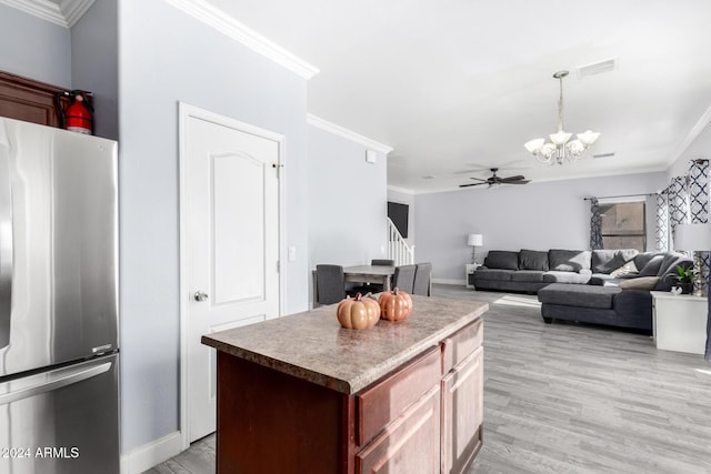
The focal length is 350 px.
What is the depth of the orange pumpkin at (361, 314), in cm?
147.7
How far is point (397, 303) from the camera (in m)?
1.612
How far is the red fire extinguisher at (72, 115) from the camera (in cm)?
198.0
